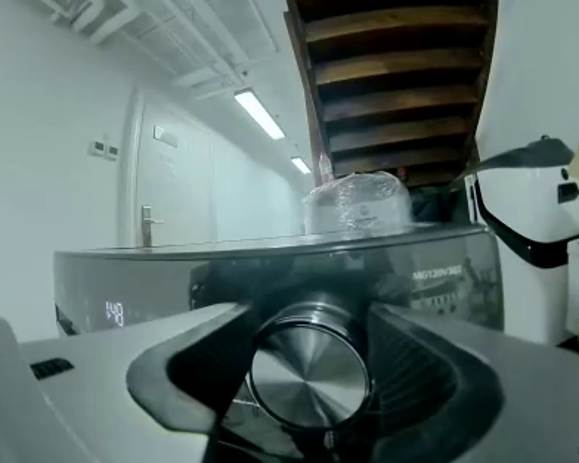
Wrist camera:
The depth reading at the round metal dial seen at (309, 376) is 89 millimeters.
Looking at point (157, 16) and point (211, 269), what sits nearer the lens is point (211, 269).
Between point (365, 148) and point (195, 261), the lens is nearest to point (195, 261).
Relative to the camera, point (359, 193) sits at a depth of 949 millimeters.
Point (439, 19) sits 748 millimeters from the camera.
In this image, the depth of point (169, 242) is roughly 1759 millimeters.
